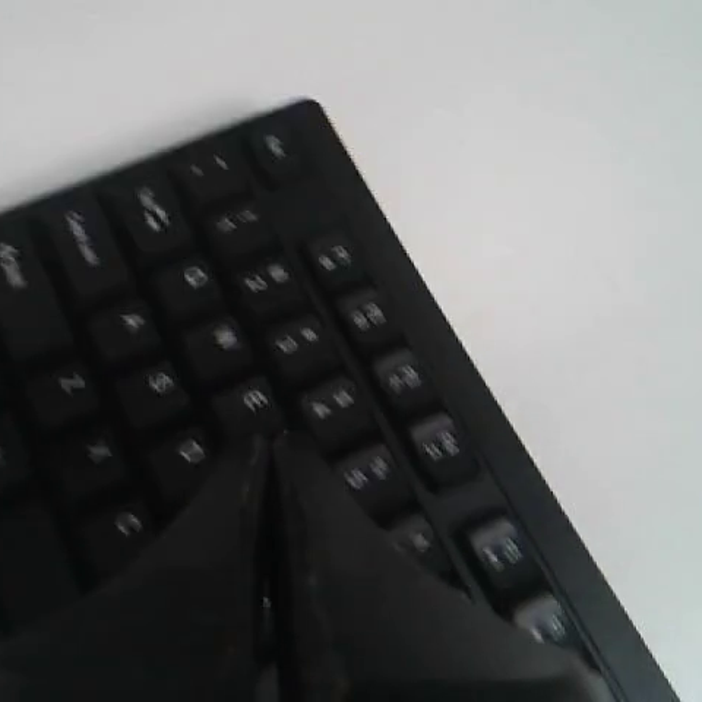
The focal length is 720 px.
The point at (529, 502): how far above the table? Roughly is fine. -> 2 cm
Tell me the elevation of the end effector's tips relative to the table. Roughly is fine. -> 6 cm
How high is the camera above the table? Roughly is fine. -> 19 cm
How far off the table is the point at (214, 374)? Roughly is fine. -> 2 cm
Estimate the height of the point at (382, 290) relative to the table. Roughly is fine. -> 2 cm
